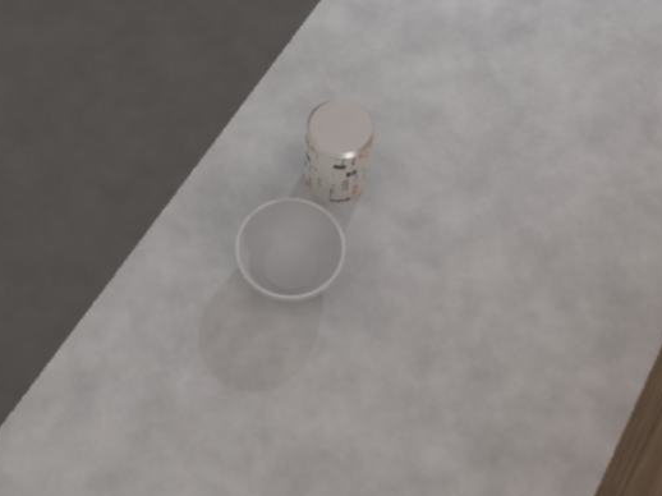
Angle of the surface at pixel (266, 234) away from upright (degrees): 42
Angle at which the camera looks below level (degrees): 66
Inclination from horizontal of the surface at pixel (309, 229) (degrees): 50
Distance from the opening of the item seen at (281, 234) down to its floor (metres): 0.047
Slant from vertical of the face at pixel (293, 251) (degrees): 90
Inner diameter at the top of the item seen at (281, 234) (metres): 0.111
